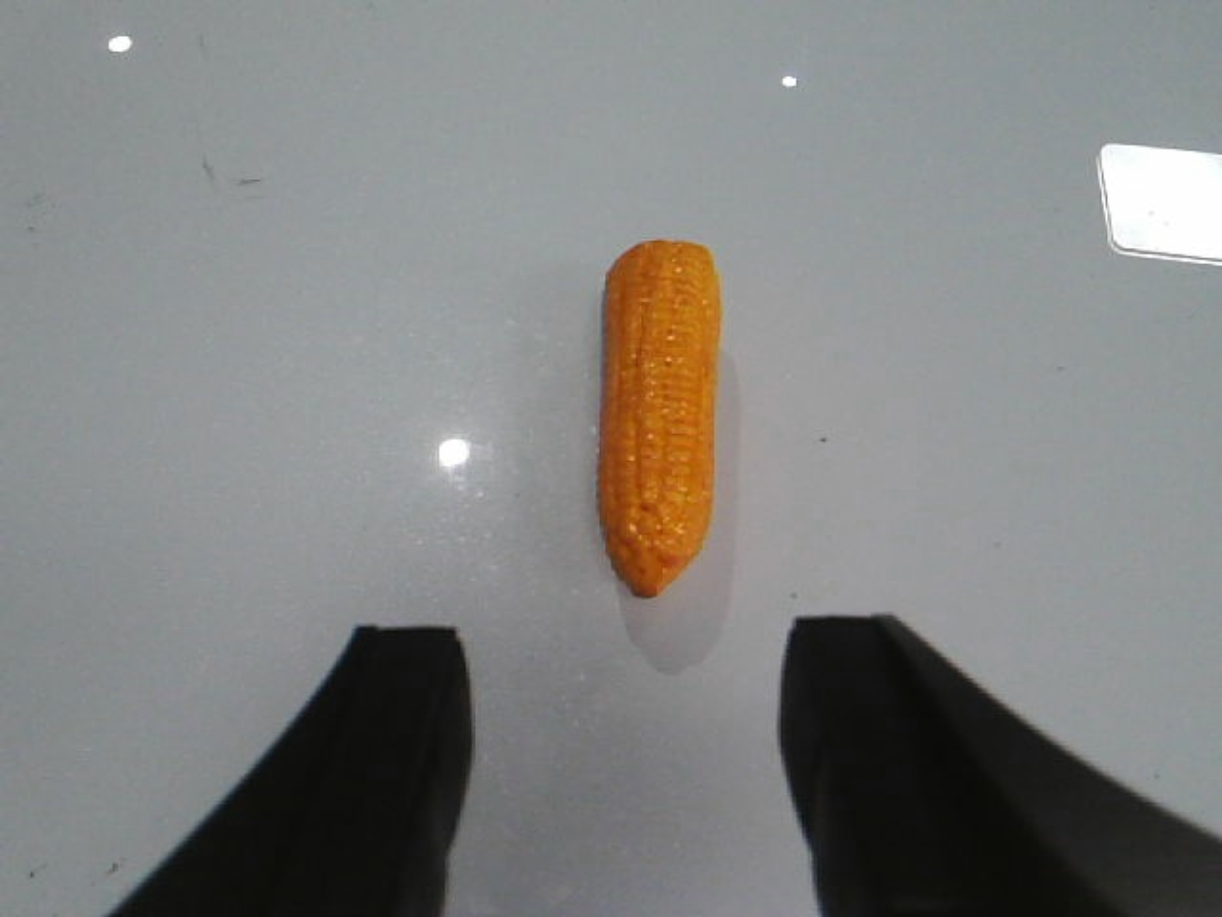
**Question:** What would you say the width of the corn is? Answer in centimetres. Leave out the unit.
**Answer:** 3.9

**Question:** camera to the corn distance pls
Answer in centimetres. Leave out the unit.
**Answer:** 30.9

